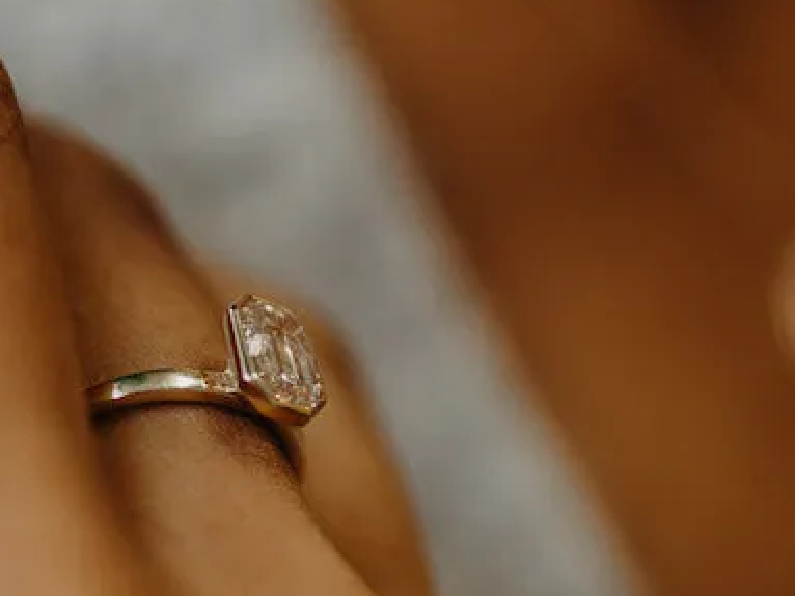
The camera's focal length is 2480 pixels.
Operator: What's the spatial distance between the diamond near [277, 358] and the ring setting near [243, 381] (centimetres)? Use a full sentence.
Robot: The segment joining the diamond near [277, 358] and the ring setting near [243, 381] has a length of 0.4 cm.
